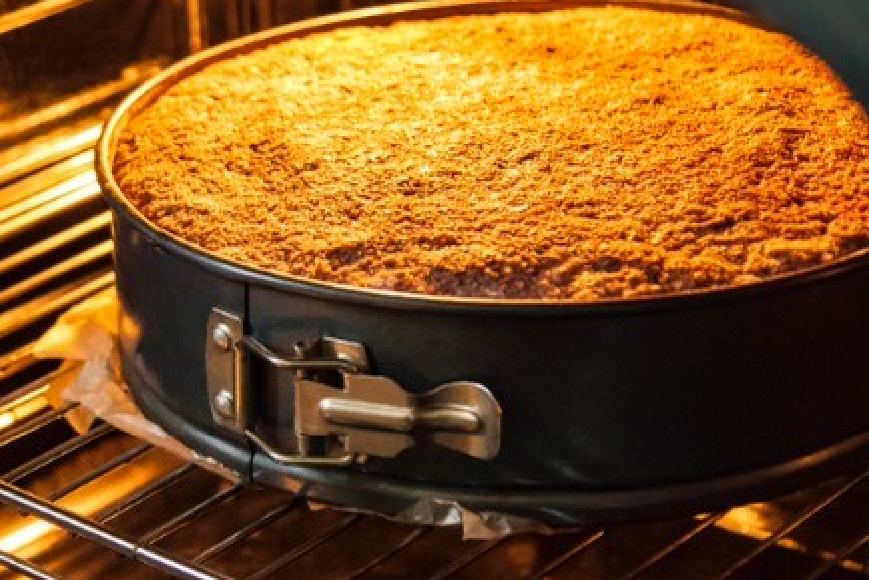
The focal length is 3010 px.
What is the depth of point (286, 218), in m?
0.93
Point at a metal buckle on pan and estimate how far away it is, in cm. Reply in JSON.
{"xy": [343, 401], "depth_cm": 86.5}
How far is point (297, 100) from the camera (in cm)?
101.2
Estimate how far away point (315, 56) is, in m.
1.05
